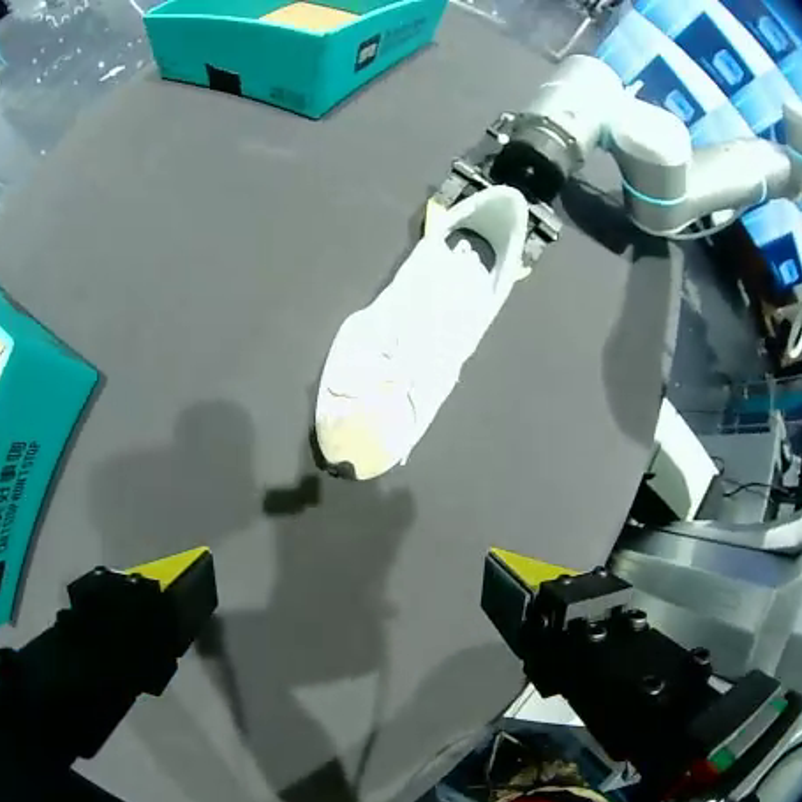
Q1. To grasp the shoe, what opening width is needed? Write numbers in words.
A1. four inches

